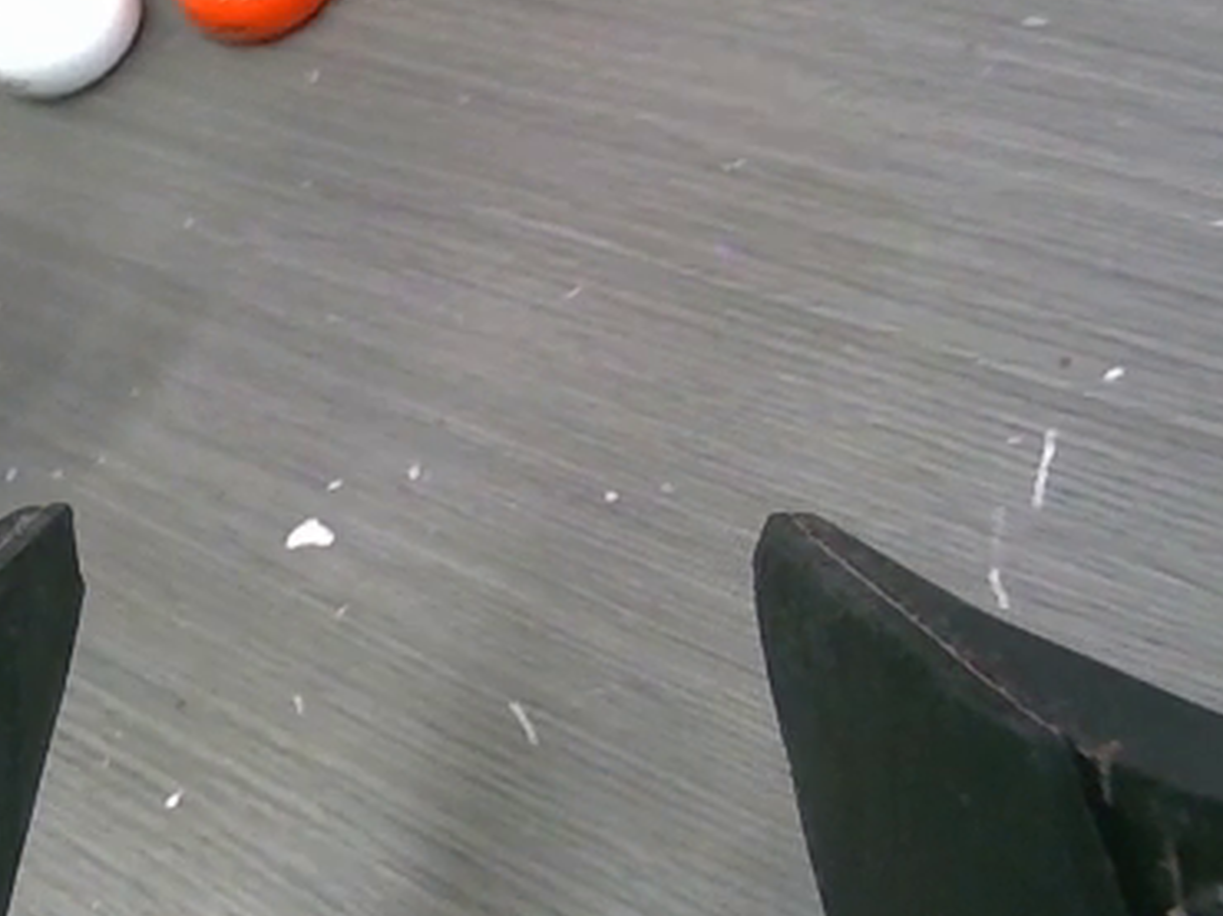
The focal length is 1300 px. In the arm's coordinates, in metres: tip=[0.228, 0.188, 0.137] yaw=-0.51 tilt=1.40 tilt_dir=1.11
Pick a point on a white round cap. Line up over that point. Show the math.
White round cap: pixel (57, 14)
Going straight down, the gripper lands at: (592, 780)
Gap right in the image ≈ -0.132 m
Gap up in the image ≈ 0.211 m
Image right, in the arm's axes = (cos(yaw), sin(yaw)) = (cos(-0.51), sin(-0.51)) = (0.873, -0.488)
Image up, in the arm's axes = (-sin(yaw), cos(yaw)) = (0.488, 0.873)
Move = gap right × image right + gap up × image up = -0.132 × (0.873, -0.488) + 0.211 × (0.488, 0.873) = (-0.012, 0.249) m
Target = tip + move = (0.228, 0.188) + (-0.012, 0.249) = (0.216, 0.437) m
Length of the move = √((-0.012)² + 0.249²) = 0.249 m
Lined up before moving (within 0.02 m)? 0.249 ≥ 0.02, so no
